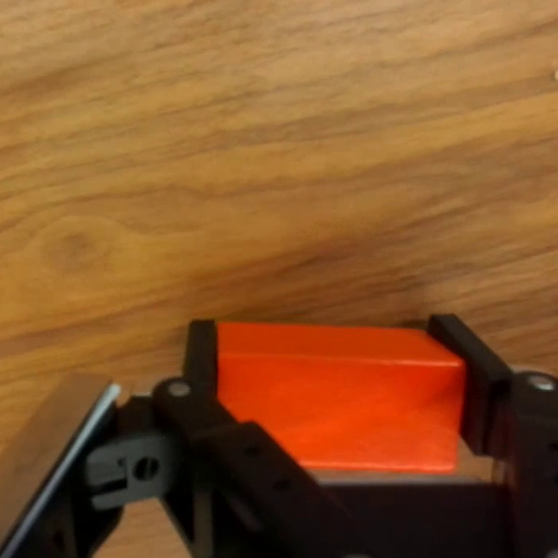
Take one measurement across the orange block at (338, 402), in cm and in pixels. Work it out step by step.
Real size ≈ 3.6 cm
Opposite edges: (337, 469), (341, 327)
Size in pixels = √((341 − 337)² + (469 − 327)²) = 142 px
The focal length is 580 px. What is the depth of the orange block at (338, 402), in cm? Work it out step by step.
Distance = focal length × real size ÷ size in pixels = 580 × 3.6 ÷ 142 = 14.7 cm
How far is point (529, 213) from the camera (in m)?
0.17
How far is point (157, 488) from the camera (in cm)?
11.8
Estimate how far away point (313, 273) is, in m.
0.17
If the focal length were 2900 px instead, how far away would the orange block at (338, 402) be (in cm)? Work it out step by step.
Distance = focal length × real size ÷ size in pixels = 2900 × 3.6 ÷ 142 = 73.5 cm
